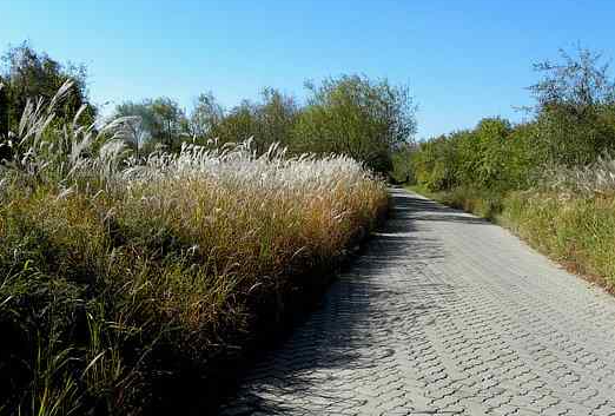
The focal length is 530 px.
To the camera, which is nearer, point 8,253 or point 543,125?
point 8,253

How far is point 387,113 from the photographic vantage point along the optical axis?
31.7 metres

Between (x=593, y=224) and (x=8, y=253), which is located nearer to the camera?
(x=8, y=253)

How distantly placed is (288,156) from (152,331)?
26897 millimetres

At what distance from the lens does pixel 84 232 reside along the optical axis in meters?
4.23

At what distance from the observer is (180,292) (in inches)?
170

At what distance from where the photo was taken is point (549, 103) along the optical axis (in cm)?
1652

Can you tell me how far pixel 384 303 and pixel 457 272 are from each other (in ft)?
10.5

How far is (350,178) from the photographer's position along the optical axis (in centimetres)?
1688

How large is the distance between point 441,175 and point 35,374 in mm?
41744

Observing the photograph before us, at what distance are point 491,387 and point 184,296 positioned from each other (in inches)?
107

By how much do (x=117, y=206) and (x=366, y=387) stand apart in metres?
2.85

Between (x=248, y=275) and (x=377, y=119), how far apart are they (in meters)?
27.2

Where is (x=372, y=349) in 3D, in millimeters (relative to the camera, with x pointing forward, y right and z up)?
(5469, 685, -1477)

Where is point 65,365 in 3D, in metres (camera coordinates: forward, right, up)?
(3.10, -1.39, -0.91)

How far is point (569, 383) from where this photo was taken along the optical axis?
4.56 metres

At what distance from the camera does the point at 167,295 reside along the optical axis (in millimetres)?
4142

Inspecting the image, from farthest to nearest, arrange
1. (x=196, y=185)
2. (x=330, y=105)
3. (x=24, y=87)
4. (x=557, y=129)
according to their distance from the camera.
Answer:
(x=330, y=105), (x=24, y=87), (x=557, y=129), (x=196, y=185)

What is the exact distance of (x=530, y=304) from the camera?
25.1ft

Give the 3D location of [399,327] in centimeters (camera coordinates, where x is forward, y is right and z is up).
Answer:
(635, 113, -145)

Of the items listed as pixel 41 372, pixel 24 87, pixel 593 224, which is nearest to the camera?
pixel 41 372

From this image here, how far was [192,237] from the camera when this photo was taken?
544cm

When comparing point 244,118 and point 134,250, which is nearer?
point 134,250
